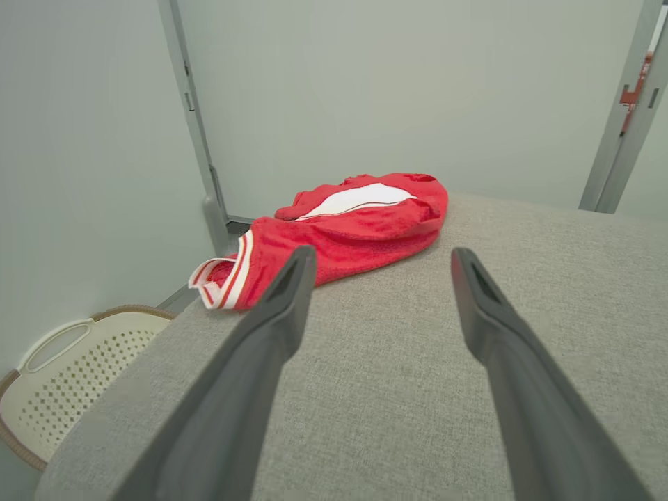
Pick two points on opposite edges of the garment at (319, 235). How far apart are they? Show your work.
Physical size ≈ 30.7 cm
Opposite edges: (190, 277), (447, 195)
Size in pixels = √((447 − 190)² + (277 − 195)²) = 270 px
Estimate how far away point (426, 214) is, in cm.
34.0
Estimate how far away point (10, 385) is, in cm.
45.5
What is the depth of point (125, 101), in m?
0.544
